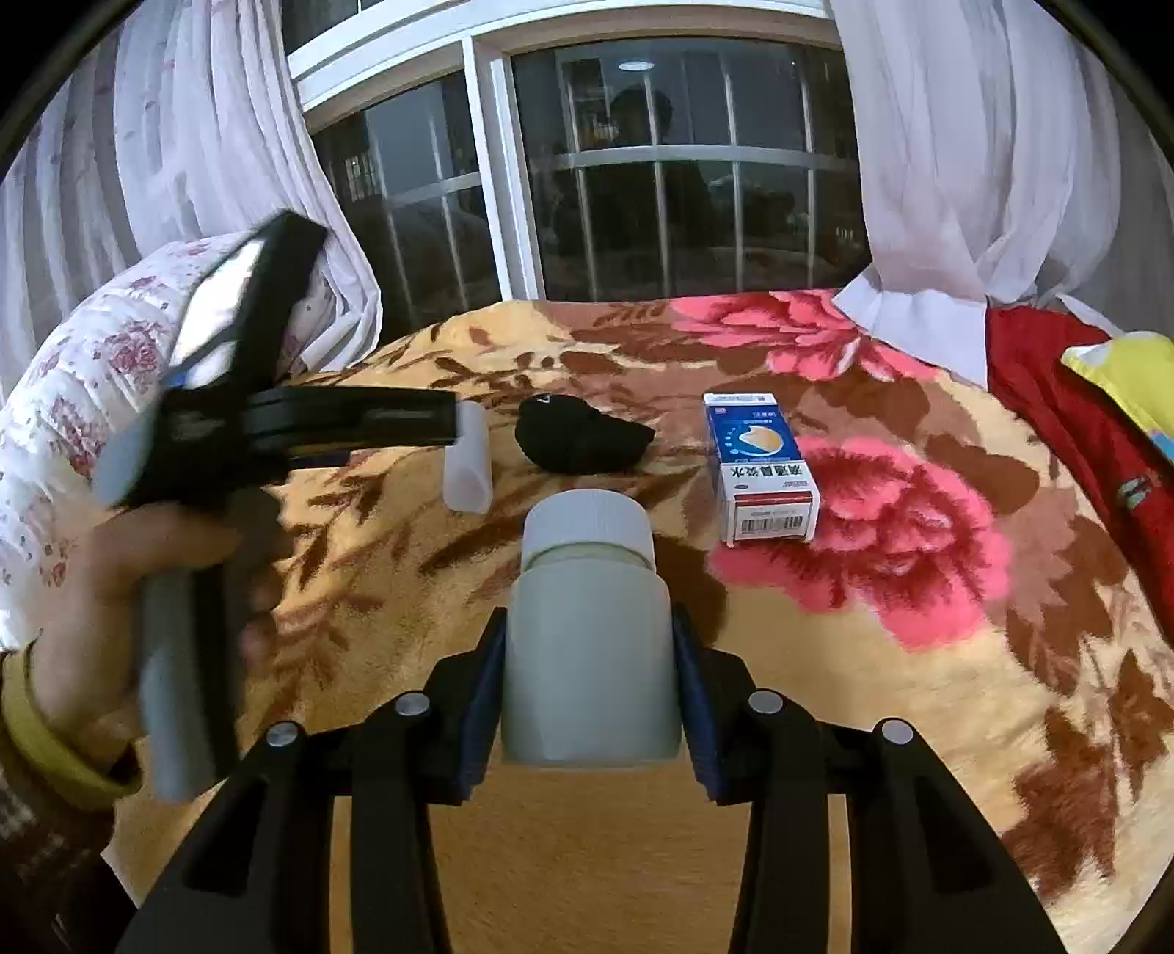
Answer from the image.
**How far into the scene is the white plastic bottle, counting from the camera?**
~9.6 cm.

**I need the width of the white plastic bottle.**
~3.9 cm.

